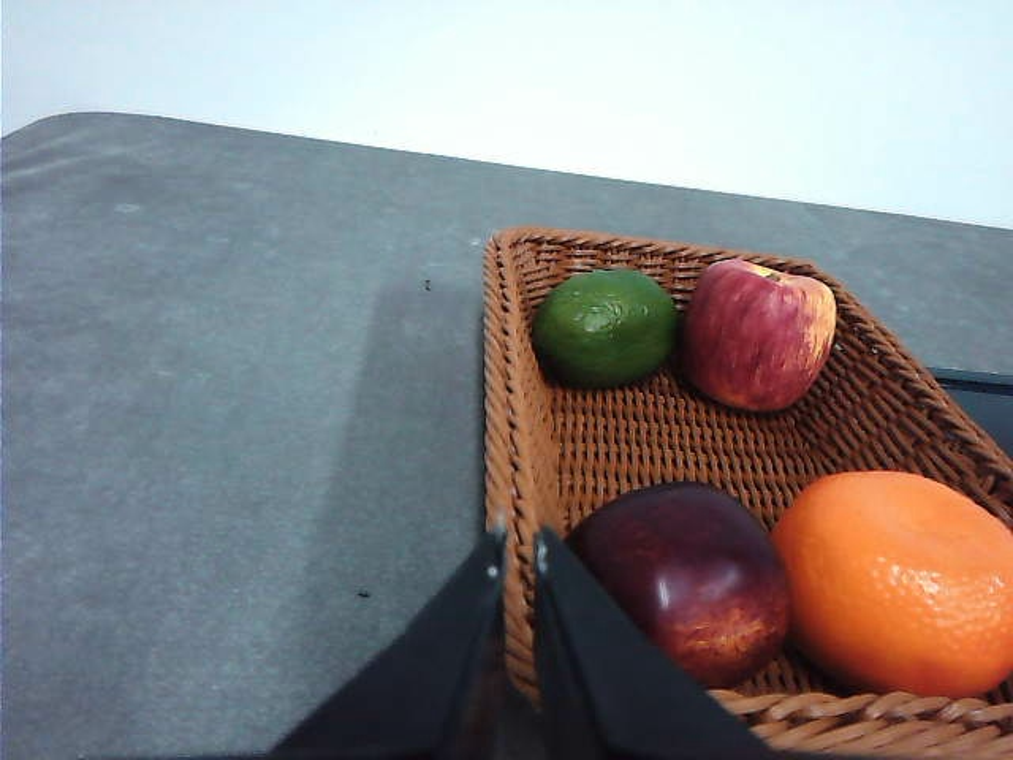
<question>To slide the orange seen at (898, 566) toward the centre of the photo, which side of it should you push on, left or right?
A. left B. right</question>
<answer>B</answer>
<question>With image rows numbered from the top starting at zero, is the row number of the red apple seen at (757, 339) smaller than that of the orange seen at (898, 566)?
A. yes B. no</question>
<answer>A</answer>
<question>Stretching a string straight from the camera to each, which of the red apple seen at (757, 339) or the orange seen at (898, 566) needs less string?
A. the orange B. the red apple</question>
<answer>A</answer>
<question>If you pan a magnifier upward starting at the photo's bottom edge, which of the orange seen at (898, 566) or the red apple seen at (757, 339) does it pass over first?
A. the orange B. the red apple</question>
<answer>A</answer>
